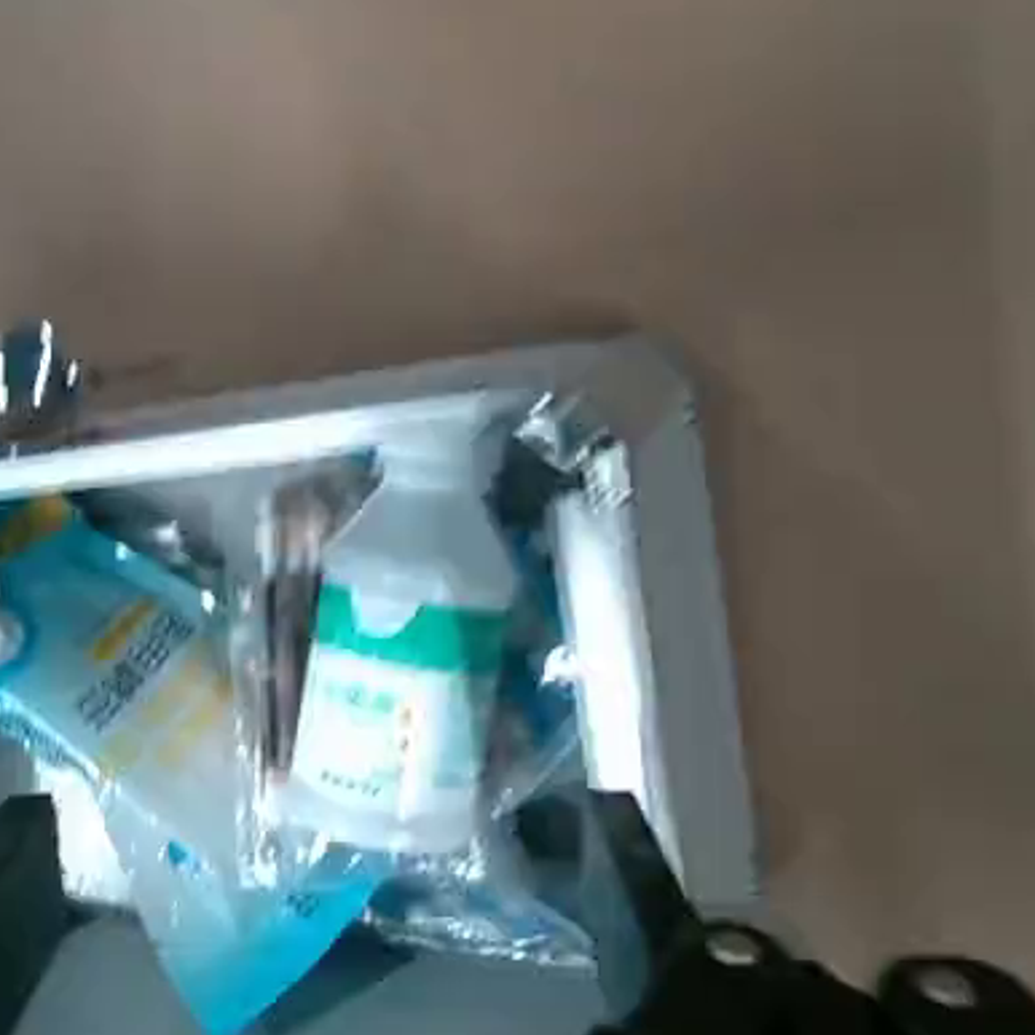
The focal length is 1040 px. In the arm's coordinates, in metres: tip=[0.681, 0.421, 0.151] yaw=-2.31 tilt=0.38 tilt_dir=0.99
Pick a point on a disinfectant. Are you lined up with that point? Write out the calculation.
Disinfectant: pixel (395, 682)
Going straight down, the gripper lands at: (477, 644)
Error right in the picture ≈ -0.015 m
Error up in the picture ≈ -0.007 m
Picture right, in the arm's axes = (cos(yaw), sin(yaw)) = (cos(-2.31), sin(-2.31)) = (-0.674, -0.739)
Picture up, in the arm's axes = (-sin(yaw), cos(yaw)) = (0.739, -0.674)
Move = error right * picture right + error up * picture up = -0.015 * (-0.674, -0.739) + (-0.007) * (0.739, -0.674) = (0.005, 0.016) m
Goal = tip + move = (0.681, 0.421) + (0.005, 0.016) = (0.686, 0.437) m
Length of the move = sqrt(0.005^2 + 0.016^2) = 0.017 m
Lined up (within 0.02 m)? 0.017 < 0.02, so yes
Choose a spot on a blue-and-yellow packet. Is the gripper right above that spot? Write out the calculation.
Blue-and-yellow packet: pixel (73, 655)
Going straight down, the gripper lands at: (477, 644)
Error right in the picture ≈ -0.123 m
Error up in the picture ≈ -0.025 m
Picture right, in the arm's axes = (cos(yaw), sin(yaw)) = (cos(-2.31), sin(-2.31)) = (-0.674, -0.739)
Picture up, in the arm's axes = (-sin(yaw), cos(yaw)) = (0.739, -0.674)
Move = error right * picture right + error up * picture up = -0.123 * (-0.674, -0.739) + (-0.025) * (0.739, -0.674) = (0.064, 0.108) m
Goal = tip + move = (0.681, 0.421) + (0.064, 0.108) = (0.745, 0.529) m
Length of the move = sqrt(0.064^2 + 0.108^2) = 0.126 m
Lined up (within 0.02 m)? 0.126 >= 0.02, so no
